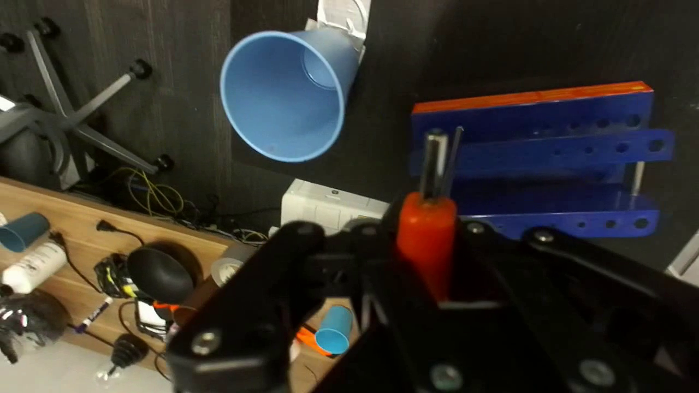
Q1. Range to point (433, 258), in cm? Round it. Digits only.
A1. 12

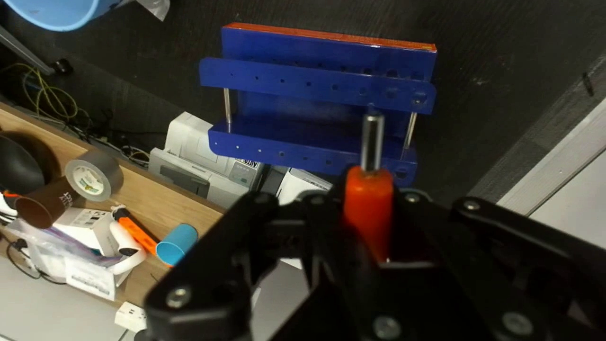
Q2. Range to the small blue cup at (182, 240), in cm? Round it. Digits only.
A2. 97

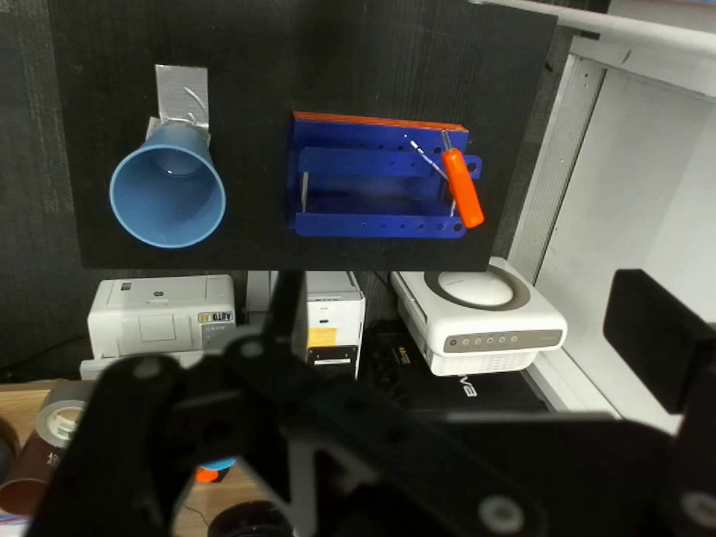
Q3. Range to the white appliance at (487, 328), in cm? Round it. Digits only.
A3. 145

